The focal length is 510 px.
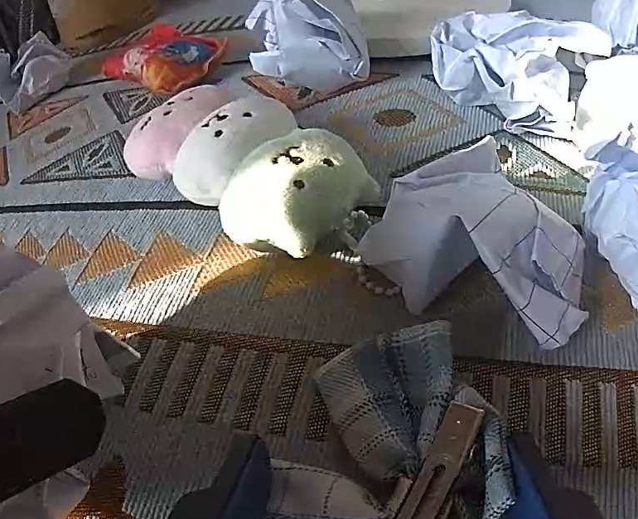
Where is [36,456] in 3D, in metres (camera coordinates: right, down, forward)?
(-0.059, 0.038, 0.087)

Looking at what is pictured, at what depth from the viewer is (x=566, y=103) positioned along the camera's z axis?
0.175m

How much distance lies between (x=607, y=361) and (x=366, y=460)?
0.075 meters

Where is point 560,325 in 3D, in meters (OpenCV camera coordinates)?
(0.063, 0.017, 0.123)

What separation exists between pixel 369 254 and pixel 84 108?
23.4 centimetres

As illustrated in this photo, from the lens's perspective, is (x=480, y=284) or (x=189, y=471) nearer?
(x=189, y=471)

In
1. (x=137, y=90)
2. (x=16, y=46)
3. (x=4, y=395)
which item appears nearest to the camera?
(x=4, y=395)

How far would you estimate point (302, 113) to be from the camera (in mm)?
235

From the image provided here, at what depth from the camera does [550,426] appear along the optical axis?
4.63 inches

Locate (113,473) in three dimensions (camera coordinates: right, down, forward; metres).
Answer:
(-0.060, 0.058, 0.127)

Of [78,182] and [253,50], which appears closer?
[78,182]

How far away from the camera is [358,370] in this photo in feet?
0.409

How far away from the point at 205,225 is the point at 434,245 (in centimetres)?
9.6

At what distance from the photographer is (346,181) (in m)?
0.163

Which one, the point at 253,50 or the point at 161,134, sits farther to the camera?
the point at 253,50

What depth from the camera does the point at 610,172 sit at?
4.97 inches

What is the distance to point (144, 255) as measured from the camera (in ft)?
0.608

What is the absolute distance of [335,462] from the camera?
0.121 meters

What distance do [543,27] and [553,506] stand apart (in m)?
0.175

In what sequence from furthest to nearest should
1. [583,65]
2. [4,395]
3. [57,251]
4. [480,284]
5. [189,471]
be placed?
[57,251] → [583,65] → [480,284] → [189,471] → [4,395]

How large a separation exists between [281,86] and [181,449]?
192 millimetres

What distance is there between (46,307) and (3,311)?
1.1 centimetres

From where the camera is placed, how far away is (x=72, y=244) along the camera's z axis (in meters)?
0.199
